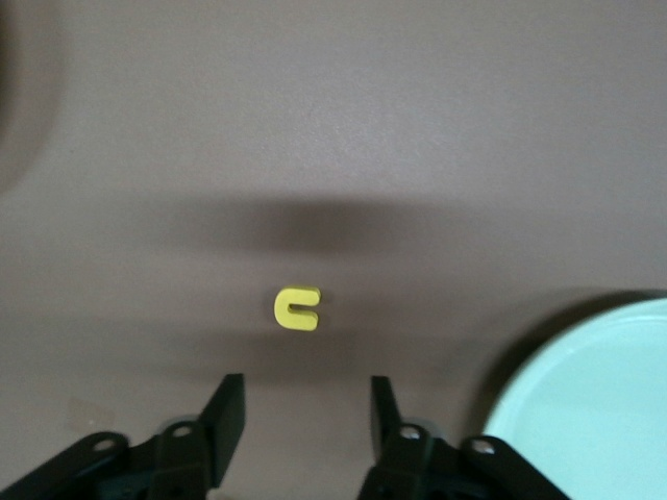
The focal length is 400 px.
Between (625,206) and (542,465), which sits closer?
(625,206)

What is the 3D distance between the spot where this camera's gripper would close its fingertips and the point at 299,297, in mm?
71

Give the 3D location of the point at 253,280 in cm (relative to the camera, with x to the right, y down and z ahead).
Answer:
(-4.7, 1.7, 22.9)

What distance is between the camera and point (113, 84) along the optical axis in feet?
0.698

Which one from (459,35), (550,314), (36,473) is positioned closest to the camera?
(36,473)

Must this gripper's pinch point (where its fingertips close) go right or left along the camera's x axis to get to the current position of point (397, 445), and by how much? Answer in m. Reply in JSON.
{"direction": "right", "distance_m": 0.027}

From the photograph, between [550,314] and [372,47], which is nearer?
[372,47]

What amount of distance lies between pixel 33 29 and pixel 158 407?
0.724 feet

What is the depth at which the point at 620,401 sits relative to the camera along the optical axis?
0.228 meters

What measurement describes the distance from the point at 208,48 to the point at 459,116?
13.5 centimetres

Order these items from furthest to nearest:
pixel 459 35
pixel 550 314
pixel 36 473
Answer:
pixel 550 314, pixel 459 35, pixel 36 473

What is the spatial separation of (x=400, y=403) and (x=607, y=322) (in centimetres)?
12.0

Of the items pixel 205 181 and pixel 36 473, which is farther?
pixel 205 181

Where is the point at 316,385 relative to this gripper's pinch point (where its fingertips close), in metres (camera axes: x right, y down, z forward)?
(-0.001, 0.020, 0.076)

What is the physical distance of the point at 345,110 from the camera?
211 millimetres

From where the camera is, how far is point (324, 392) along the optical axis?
240mm

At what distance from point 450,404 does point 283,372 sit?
0.330ft

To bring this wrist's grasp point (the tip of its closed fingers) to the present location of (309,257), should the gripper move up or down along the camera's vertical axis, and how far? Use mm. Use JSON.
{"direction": "up", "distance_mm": 56}

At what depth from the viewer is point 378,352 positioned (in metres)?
0.234

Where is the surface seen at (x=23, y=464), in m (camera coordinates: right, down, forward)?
(-0.200, 0.136, 0.256)

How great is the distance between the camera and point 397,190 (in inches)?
8.56

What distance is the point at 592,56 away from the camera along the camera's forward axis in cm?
20.2

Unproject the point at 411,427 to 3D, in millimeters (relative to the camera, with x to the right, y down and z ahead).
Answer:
(21, 50, 114)

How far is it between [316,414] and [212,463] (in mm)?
133

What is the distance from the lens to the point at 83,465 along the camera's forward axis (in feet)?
0.318

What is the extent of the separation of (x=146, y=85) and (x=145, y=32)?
2.6 centimetres

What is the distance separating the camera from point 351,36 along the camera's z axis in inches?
8.05
